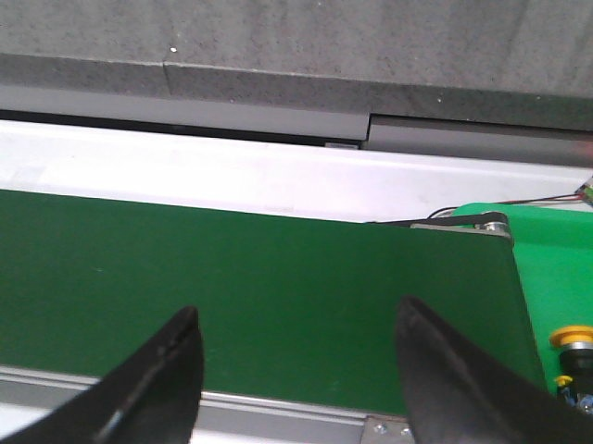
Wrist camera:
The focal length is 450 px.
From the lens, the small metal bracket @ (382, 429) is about 0.269 m away.
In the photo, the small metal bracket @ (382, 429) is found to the right of the gripper.
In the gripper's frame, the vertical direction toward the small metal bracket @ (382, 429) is down.
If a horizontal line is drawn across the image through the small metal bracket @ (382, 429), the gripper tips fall above it.
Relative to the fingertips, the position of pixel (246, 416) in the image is lower.
